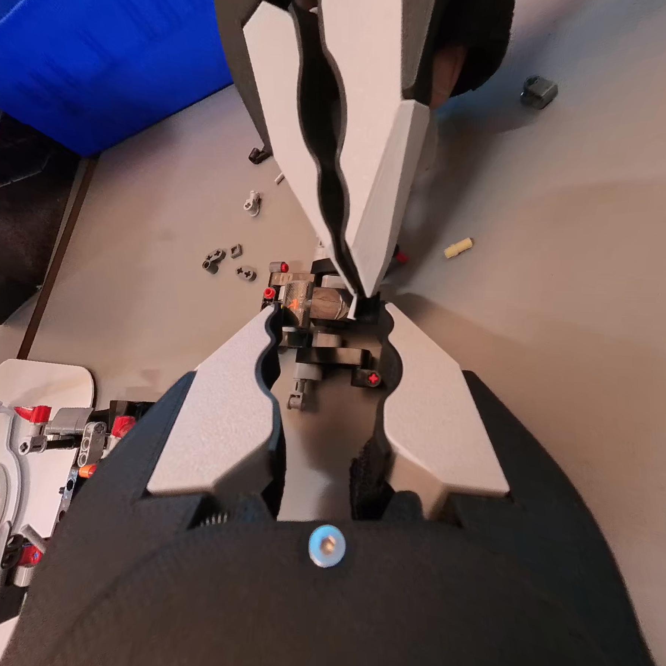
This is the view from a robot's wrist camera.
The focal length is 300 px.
**I'm wondering how far the tan pin at (458, 248) is from the blue bin at (88, 57). Reply in plain English.**
A straight line from the blue bin at (88, 57) to the tan pin at (458, 248) would be 326 millimeters long.

**I'm wondering how far the surface at (583, 330) is from the surface at (201, 300). Reply in plain English.**
A straight line from the surface at (201, 300) to the surface at (583, 330) would be 213 millimeters long.

**I'm wondering how far the surface at (68, 56) is from the surface at (460, 459). Reply in plain English.**
A straight line from the surface at (460, 459) to the surface at (68, 56) would be 384 millimeters long.

**I'm wondering how far the surface at (613, 452) is from the surface at (166, 53). Reply in plain English.**
A straight line from the surface at (166, 53) to the surface at (613, 452) would be 376 millimeters long.

**Farther one, the surface at (460, 459) or the tan pin at (458, 248)? Reply in plain English.**
Of the pair the surface at (460, 459) and the tan pin at (458, 248), the one farther out is the tan pin at (458, 248).

**does the blue bin at (88, 57) sit further than 170 millimeters away from the lens
(Y/N)**
Y

**From where the camera stands, is the surface at (583, 330) or the surface at (201, 300) closer? Reply in plain English.**
When the surface at (583, 330) and the surface at (201, 300) are compared by distance to the camera, the closer is the surface at (583, 330).

**How far away from the viewer does the surface at (166, 53) sit? Reply in plain English.**
Seen from the camera, the surface at (166, 53) lies at a depth of 240 millimeters.

